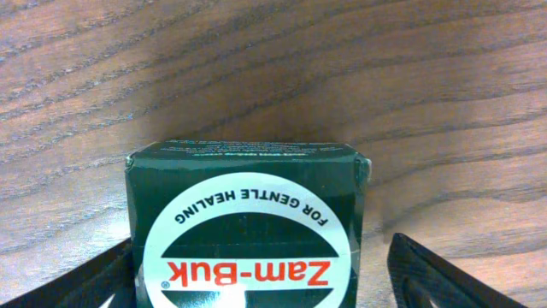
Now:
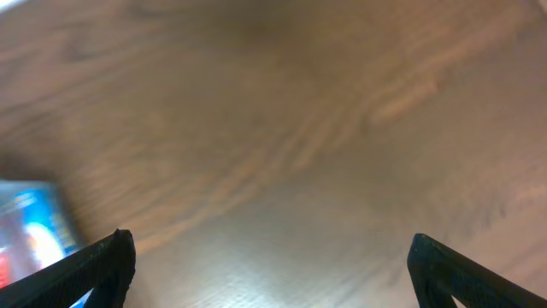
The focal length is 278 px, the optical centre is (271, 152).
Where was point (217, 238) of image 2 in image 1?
out of view
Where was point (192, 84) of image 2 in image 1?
out of view
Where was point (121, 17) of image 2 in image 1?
out of view
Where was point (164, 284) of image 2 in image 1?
out of view
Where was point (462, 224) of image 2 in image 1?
out of view
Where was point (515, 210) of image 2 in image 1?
out of view
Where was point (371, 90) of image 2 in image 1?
[455, 202]
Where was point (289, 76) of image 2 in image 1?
[199, 54]
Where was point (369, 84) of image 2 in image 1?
[460, 182]
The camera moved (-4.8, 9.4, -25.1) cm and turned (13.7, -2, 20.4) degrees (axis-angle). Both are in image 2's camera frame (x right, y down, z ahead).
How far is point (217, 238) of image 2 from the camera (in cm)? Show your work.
In image 1: out of view, so can't triangulate
Depth: about 33.1 cm
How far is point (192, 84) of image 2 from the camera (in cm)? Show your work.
In image 1: out of view, so can't triangulate
Depth: about 34.0 cm
